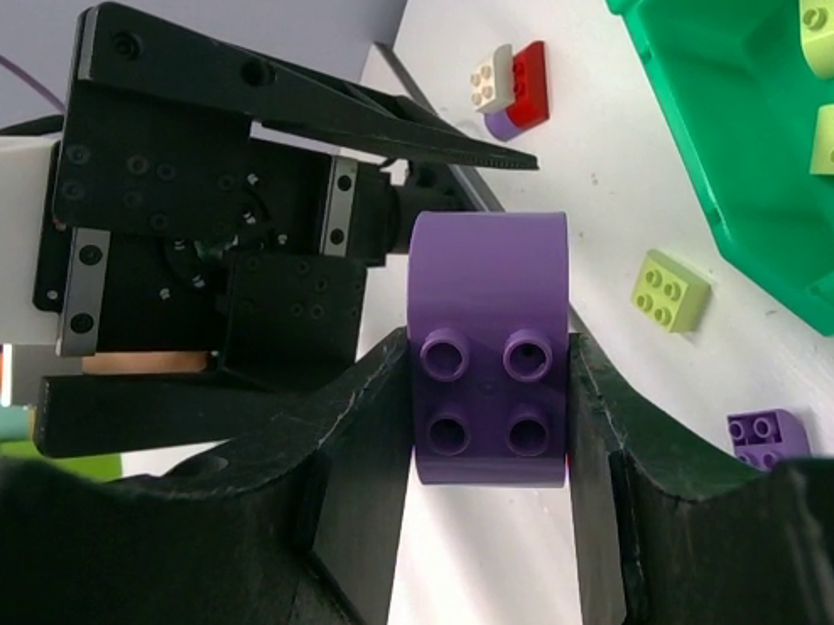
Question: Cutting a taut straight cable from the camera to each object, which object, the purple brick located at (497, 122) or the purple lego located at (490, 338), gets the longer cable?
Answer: The purple brick

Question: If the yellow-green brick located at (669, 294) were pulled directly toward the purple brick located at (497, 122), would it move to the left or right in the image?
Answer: Left

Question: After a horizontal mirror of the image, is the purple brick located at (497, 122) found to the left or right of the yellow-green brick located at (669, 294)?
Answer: Right

